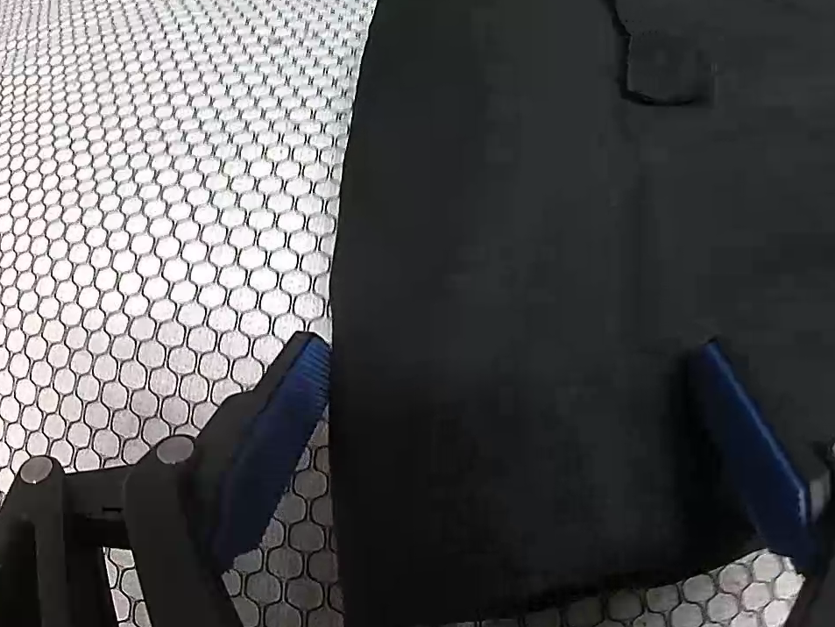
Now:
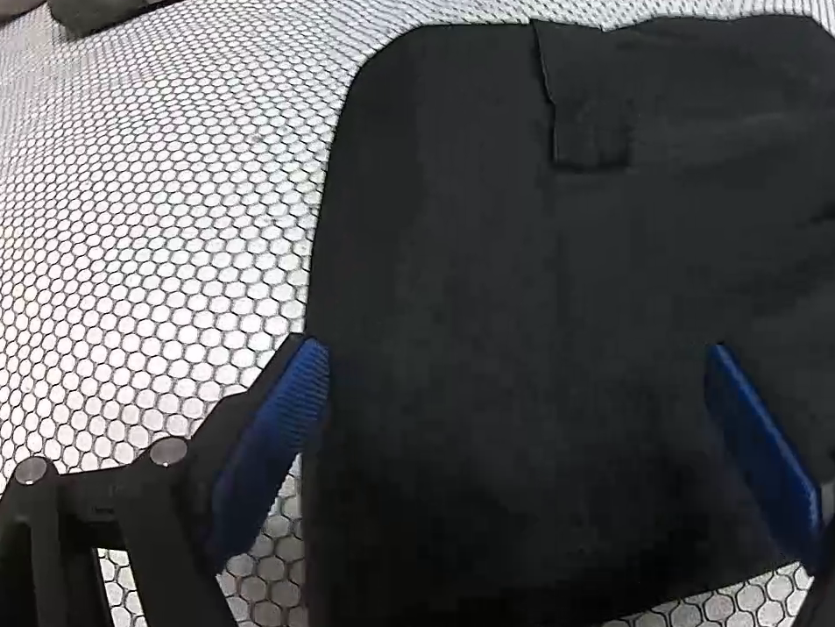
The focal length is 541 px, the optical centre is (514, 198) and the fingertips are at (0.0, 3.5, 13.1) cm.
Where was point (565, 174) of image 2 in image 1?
[638, 105]
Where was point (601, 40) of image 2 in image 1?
out of view
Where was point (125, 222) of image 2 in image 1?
[119, 125]
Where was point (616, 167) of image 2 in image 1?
[692, 104]
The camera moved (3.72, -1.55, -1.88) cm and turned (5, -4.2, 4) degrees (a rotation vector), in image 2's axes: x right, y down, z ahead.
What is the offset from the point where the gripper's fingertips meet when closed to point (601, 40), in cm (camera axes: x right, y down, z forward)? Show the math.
In image 1: out of view, so can't triangulate
Depth by eye ≈ 28.9 cm
Right of the camera ≈ 4.8 cm
Down from the camera ≈ -8.7 cm
Offset = (right, down, depth) - fingertips = (4.8, -8.7, 28.9) - (0.0, 3.5, 13.1) = (4.8, -12.2, 15.8) cm
Between the fingers? no
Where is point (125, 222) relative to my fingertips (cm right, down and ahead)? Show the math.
In image 1: (119, 125)
Lens distortion: too large to triangulate
Depth by eye ≈ 23.0 cm
Right of the camera ≈ -20.4 cm
Down from the camera ≈ 1.3 cm
Offset = (right, down, depth) - fingertips = (-20.4, 1.3, 23.0) - (0.0, 3.5, 13.1) = (-20.4, -2.2, 9.9) cm
Between the fingers? no
